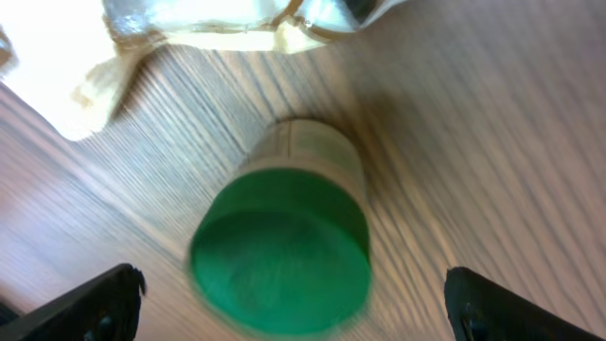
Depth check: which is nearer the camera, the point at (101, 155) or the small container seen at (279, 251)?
Depth-wise, of the point at (101, 155) and the small container seen at (279, 251), the nearer is the small container seen at (279, 251).
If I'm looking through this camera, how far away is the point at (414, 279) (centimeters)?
Measured from the camera, the point at (414, 279) is 20.5 cm away.
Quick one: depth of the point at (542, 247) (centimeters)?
The distance from the camera to the point at (542, 247) is 18.1 cm.
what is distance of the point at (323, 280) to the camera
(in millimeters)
Measured from the camera, the point at (323, 280) is 103 mm away.
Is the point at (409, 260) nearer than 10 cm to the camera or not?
no
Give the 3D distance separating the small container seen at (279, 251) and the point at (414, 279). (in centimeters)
The estimated distance from the point at (414, 279) to the small container seen at (279, 251) is 14.2 cm.
